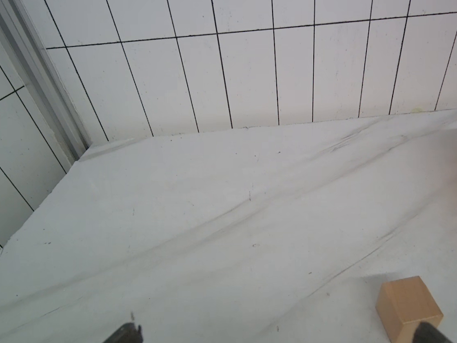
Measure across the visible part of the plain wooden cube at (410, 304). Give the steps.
Actual size ≈ 3.8 cm
Edges: (381, 322), (430, 293)
Apparent size = sqrt((430 - 381)^2 + (322 - 293)^2) = 57 px
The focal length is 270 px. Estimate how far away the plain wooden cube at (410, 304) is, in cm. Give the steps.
Depth = focal length * actual size / apparent size = 270 * 3.8 / 57 = 18.0 cm
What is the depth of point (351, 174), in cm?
33.0
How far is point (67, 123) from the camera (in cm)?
41.3
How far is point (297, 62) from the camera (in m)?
0.40
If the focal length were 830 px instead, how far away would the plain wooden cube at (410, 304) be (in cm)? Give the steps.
Depth = focal length * actual size / apparent size = 830 * 3.8 / 57 = 55.3 cm
